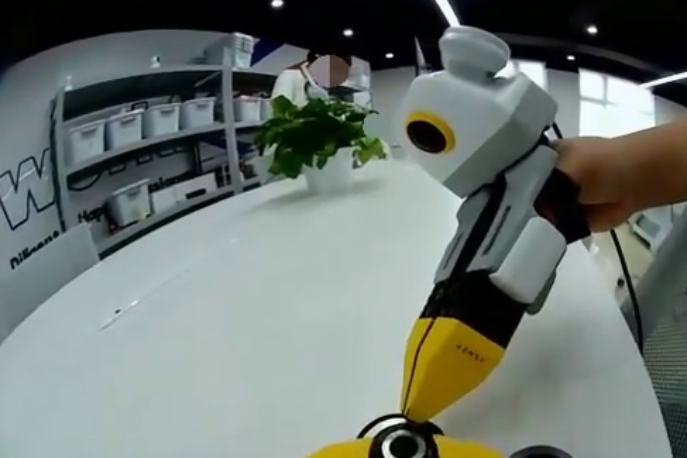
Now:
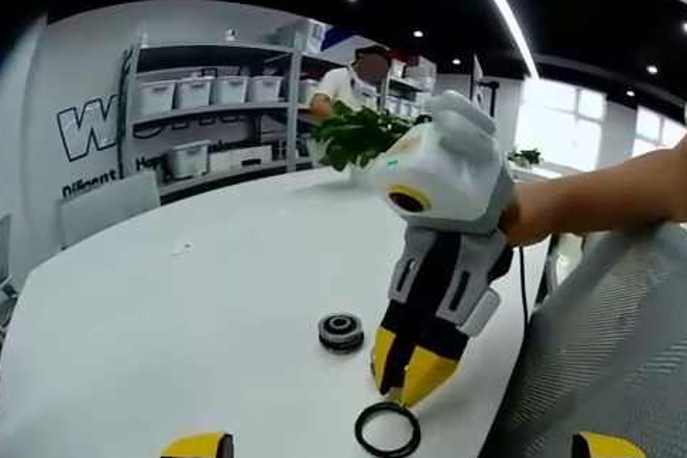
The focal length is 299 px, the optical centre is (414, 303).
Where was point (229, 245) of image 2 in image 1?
[168, 300]
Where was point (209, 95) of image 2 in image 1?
[141, 129]
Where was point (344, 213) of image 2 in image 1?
[313, 224]
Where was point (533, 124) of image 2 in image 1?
hidden
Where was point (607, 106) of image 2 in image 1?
[547, 74]
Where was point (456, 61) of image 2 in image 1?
[389, 55]
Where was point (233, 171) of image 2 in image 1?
[178, 206]
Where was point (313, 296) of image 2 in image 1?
[313, 374]
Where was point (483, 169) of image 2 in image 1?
moved
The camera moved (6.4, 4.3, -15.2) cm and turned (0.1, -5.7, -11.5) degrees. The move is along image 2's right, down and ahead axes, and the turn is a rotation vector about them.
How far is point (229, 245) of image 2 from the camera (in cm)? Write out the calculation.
Match in image 1: (168, 300)
Lens distortion: too large to triangulate
Estimated depth ~ 45.9 cm
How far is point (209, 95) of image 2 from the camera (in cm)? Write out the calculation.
Match in image 1: (141, 129)
Lens distortion: too large to triangulate
Estimated depth ~ 137.0 cm
